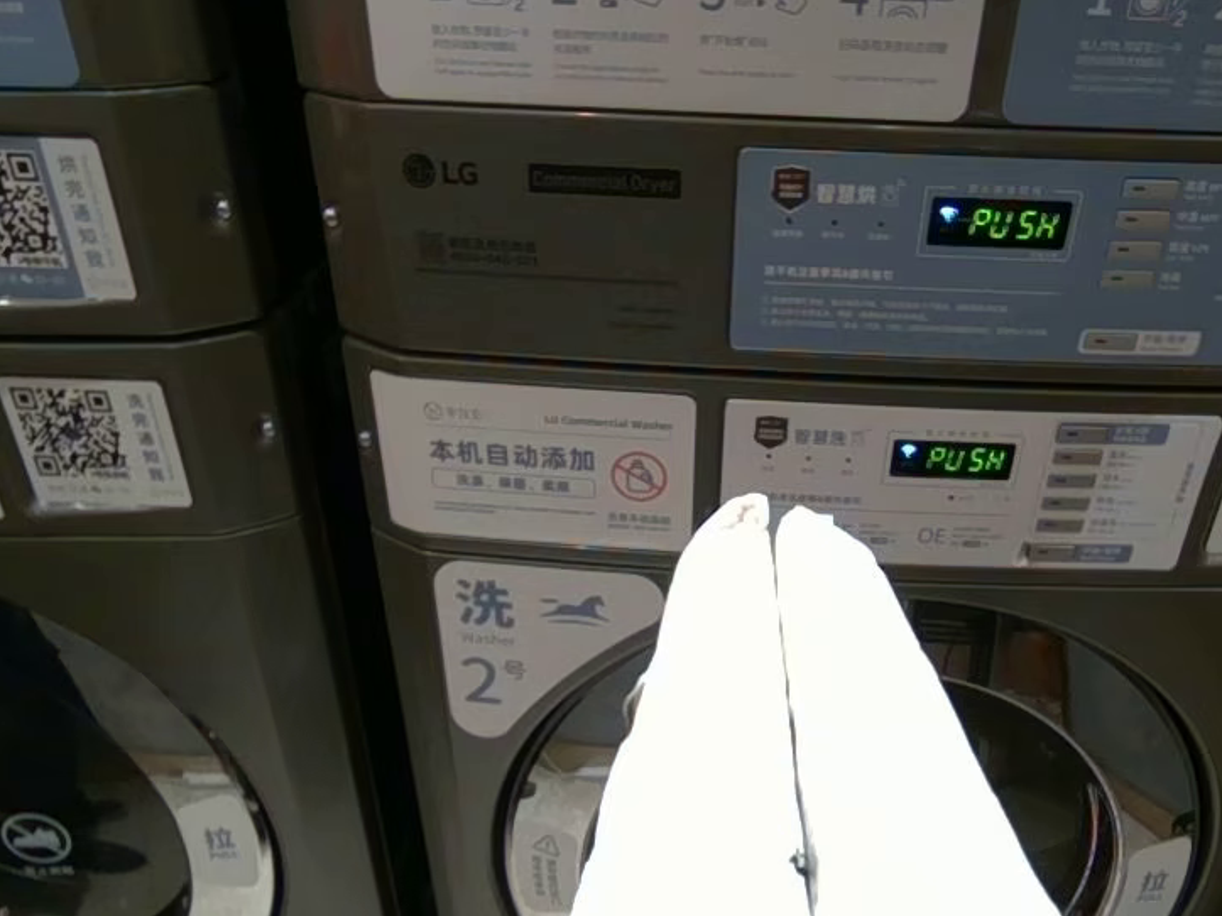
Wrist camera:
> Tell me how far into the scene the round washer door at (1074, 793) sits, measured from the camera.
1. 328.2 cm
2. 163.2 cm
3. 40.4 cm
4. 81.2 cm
4
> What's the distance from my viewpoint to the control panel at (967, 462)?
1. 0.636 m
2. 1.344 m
1
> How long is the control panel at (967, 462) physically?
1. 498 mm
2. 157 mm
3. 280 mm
3
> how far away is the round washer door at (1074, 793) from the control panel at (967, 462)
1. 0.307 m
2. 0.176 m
1
